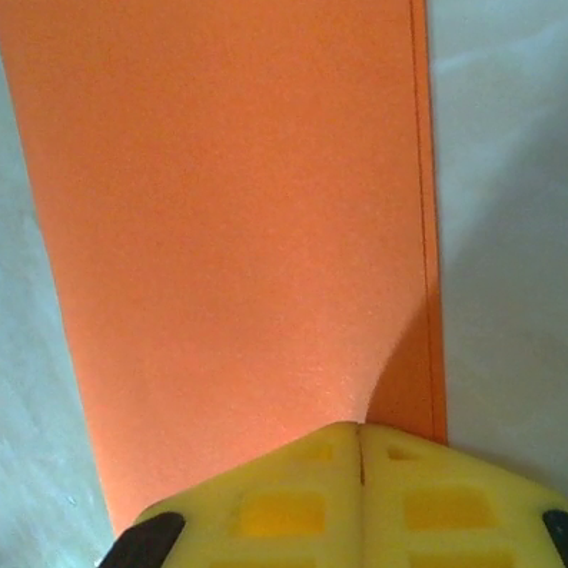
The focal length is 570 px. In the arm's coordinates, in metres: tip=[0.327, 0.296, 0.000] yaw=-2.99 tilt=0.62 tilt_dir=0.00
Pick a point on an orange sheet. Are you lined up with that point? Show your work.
Orange sheet: pixel (213, 50)
Going straight down, the gripper lands at: (363, 452)
Error right in the image: about -0.023 m
Error up in the image: about 0.063 m
Image right, in the arm's axes = (cos(yaw), sin(yaw)) = (cos(-2.99), sin(-2.99)) = (-0.989, -0.151)
Image up, in the arm's axes = (-sin(yaw), cos(yaw)) = (0.151, -0.989)
Move = error right * image right + error up * image up = -0.023 * (-0.989, -0.151) + 0.063 * (0.151, -0.989) = (0.032, -0.059) m
Goal = tip + move = (0.327, 0.296) + (0.032, -0.059) = (0.359, 0.237) m
Length of the move = sqrt(0.032^2 + (-0.059)^2) = 0.067 m
Lined up (within 0.02 m)? 0.067 >= 0.02, so no
